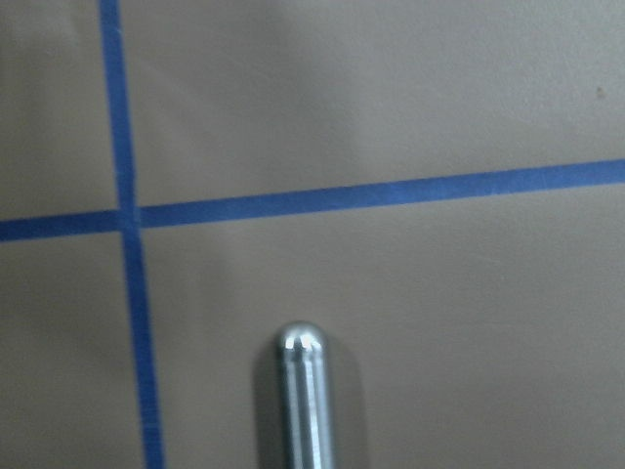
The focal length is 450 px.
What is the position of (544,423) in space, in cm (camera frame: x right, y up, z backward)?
(9.6, -7.7, -18.8)

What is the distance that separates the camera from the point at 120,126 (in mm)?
203

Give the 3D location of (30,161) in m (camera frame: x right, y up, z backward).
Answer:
(-0.129, 0.034, -0.207)

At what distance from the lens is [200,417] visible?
200 millimetres

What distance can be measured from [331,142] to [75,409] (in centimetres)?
16.6

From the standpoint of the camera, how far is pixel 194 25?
20.0cm

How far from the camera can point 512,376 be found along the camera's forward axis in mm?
189

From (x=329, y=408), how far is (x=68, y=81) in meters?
0.186

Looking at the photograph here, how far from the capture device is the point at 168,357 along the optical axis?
20.1 cm

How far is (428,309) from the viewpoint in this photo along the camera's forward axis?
0.192 metres

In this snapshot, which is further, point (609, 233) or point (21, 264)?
point (21, 264)

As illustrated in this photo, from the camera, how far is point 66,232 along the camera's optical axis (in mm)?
205

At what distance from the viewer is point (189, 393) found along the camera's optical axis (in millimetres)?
200

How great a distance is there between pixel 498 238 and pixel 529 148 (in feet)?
0.130

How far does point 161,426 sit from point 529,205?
18.5 cm

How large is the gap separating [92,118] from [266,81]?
0.264 feet

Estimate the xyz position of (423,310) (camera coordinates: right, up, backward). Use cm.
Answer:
(4.7, -3.1, -19.2)

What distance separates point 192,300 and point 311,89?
10.5 cm

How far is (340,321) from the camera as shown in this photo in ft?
0.639
